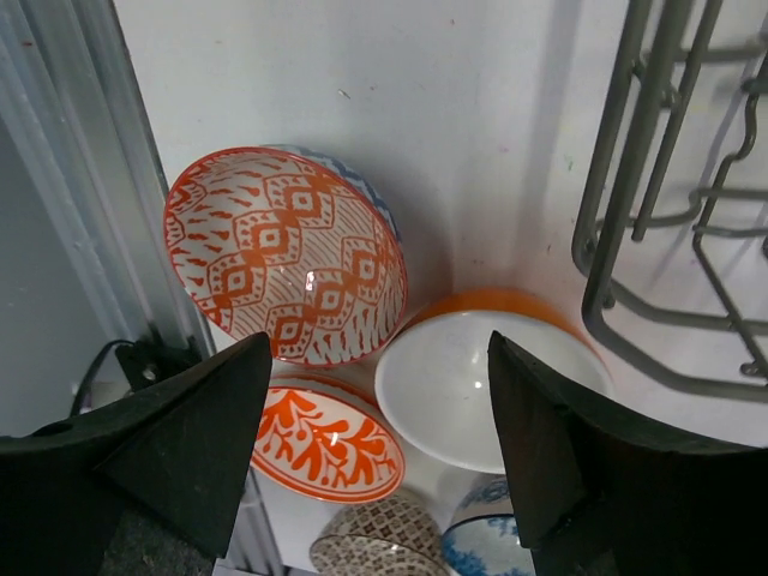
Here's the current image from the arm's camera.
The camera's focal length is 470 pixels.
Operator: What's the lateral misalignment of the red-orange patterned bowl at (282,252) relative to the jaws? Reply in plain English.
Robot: Roughly 0.056 meters to the left for the red-orange patterned bowl at (282,252).
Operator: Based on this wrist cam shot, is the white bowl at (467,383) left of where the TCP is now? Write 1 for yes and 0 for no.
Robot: 0
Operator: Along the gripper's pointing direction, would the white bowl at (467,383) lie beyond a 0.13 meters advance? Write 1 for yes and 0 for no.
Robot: 0
